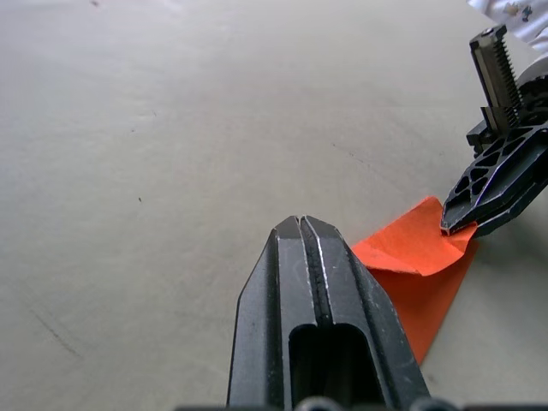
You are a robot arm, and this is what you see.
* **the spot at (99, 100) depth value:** 163mm
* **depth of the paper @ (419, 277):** 145mm
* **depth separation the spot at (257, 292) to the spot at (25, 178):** 60mm
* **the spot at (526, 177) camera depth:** 157mm
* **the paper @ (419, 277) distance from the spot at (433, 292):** 9mm
